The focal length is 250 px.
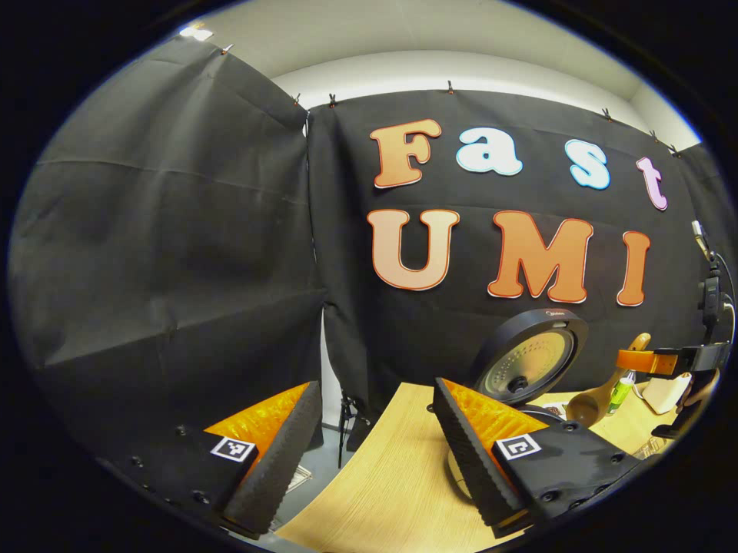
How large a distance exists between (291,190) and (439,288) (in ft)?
2.29

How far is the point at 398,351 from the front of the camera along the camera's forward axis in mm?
953

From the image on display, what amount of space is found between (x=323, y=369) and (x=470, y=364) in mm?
672

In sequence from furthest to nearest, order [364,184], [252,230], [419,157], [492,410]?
[364,184] > [419,157] > [252,230] > [492,410]

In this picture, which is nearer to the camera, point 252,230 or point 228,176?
point 228,176

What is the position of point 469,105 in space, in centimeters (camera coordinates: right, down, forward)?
(38.0, -74.5, 66.2)

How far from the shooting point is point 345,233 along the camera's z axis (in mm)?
1001

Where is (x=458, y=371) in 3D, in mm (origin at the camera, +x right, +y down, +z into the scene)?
(338, 405, 820)

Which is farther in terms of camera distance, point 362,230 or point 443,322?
point 362,230

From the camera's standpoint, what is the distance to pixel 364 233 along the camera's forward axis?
0.97m

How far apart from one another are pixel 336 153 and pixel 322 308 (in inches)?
31.22

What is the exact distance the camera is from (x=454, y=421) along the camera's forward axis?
98mm

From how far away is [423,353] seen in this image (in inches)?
35.00

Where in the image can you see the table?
[394,476]

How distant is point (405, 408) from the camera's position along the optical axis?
663 millimetres

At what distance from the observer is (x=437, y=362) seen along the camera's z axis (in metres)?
0.86

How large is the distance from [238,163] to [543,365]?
97.7 centimetres

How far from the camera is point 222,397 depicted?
1.704ft
